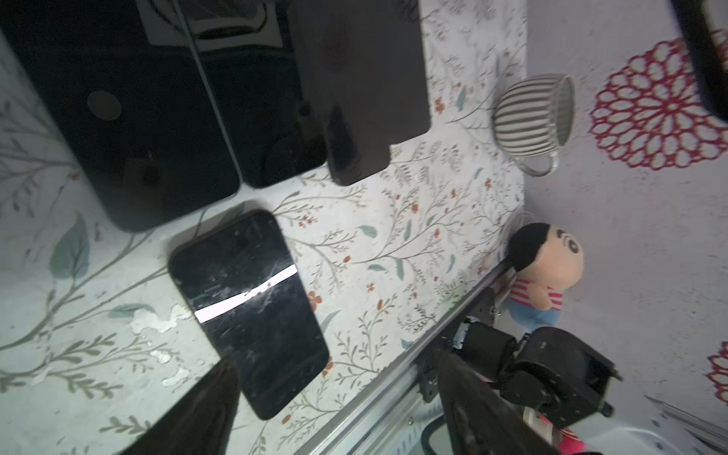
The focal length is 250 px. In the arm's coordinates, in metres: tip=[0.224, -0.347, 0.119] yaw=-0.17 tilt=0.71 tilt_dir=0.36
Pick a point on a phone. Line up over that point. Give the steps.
Phone: pixel (233, 272)
Spot straight below the gripper: (247, 287)
Error right in the picture ≈ -0.009 m
Error up in the picture ≈ 0.012 m
Picture right, in the arm's axes = (cos(yaw), sin(yaw)) = (cos(-0.17), sin(-0.17)) = (0.986, -0.169)
Picture up, in the arm's axes = (-sin(yaw), cos(yaw)) = (0.169, 0.986)
Move = error right × picture right + error up × picture up = -0.009 × (0.986, -0.169) + 0.012 × (0.169, 0.986) = (-0.007, 0.013) m
Goal = tip + move = (0.224, -0.347) + (-0.007, 0.013) = (0.217, -0.334) m
Length of the move = √((-0.007)² + 0.013²) = 0.015 m
Lined up already (within 0.02 m)? 0.015 < 0.02, so yes
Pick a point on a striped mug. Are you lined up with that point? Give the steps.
Striped mug: pixel (534, 109)
Spot straight below the gripper: (247, 287)
Error right in the picture ≈ 0.352 m
Error up in the picture ≈ 0.158 m
Picture right, in the arm's axes = (cos(yaw), sin(yaw)) = (cos(-0.17), sin(-0.17)) = (0.986, -0.169)
Picture up, in the arm's axes = (-sin(yaw), cos(yaw)) = (0.169, 0.986)
Move = error right × picture right + error up × picture up = 0.352 × (0.986, -0.169) + 0.158 × (0.169, 0.986) = (0.374, 0.096) m
Goal = tip + move = (0.224, -0.347) + (0.374, 0.096) = (0.598, -0.251) m
Length of the move = √(0.374² + 0.096²) = 0.386 m
Lined up (within 0.02 m)? 0.386 ≥ 0.02, so no
